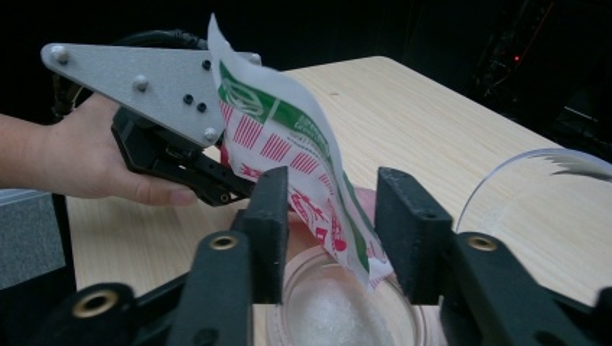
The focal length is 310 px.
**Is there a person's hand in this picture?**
Yes, a hand is visible on the left side.

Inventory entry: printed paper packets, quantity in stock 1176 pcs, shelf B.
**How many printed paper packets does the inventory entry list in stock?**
The entry lists 1176 pcs in stock.

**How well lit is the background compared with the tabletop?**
The background is very dark, while the tabletop is much brighter.

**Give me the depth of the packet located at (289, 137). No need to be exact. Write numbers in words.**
thirteen centimetres

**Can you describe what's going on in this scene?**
A hand is holding a black and silver gripper device beside a white paper packet with red and green printing, above a clear round container on a light wooden table. Dark gripper jaws frame the packet in the foreground, and part of another clear, curved container shows on the right.

